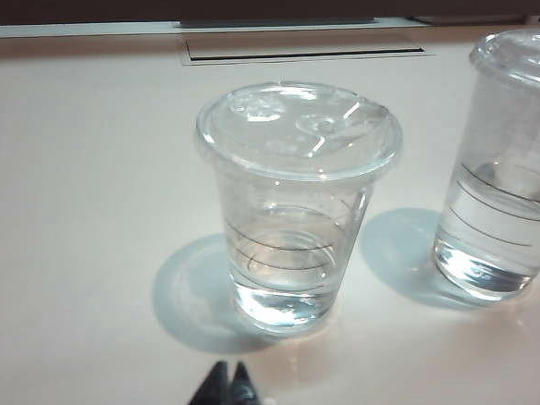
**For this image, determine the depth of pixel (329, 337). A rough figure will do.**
I'd estimate 25 centimeters.

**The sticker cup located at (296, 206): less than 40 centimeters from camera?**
yes

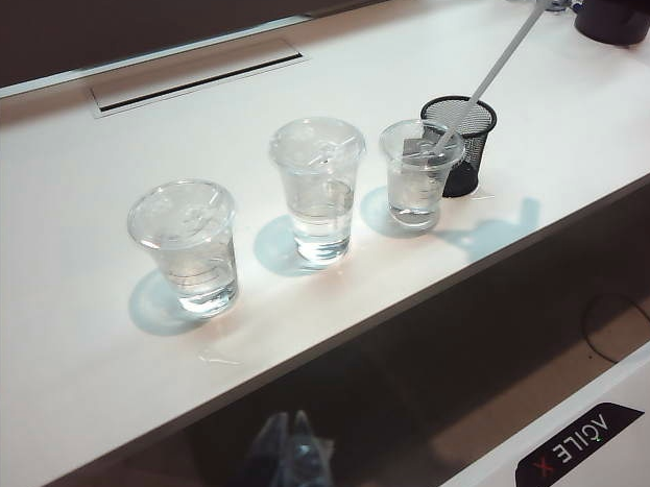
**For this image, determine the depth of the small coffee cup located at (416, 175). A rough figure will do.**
I'd estimate 52 centimeters.

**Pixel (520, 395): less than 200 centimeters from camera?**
yes

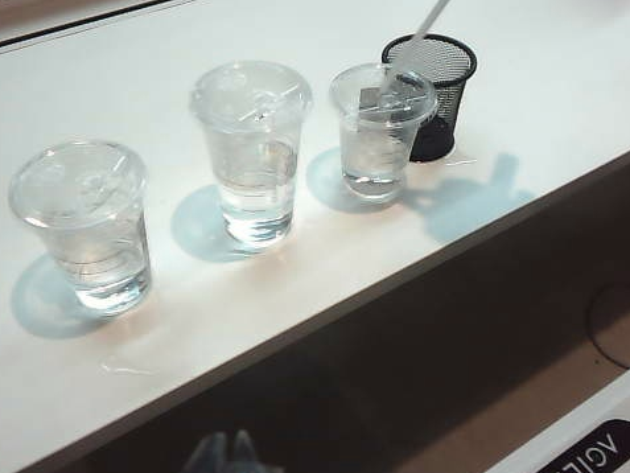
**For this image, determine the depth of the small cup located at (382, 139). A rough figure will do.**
I'd estimate 53 centimeters.

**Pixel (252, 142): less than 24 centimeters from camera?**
no

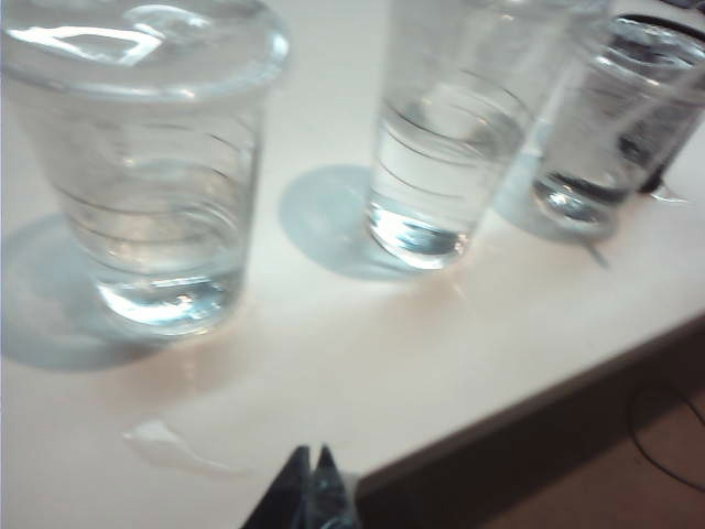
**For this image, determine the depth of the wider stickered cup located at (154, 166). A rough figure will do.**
I'd estimate 15 centimeters.

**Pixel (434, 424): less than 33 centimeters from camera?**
yes

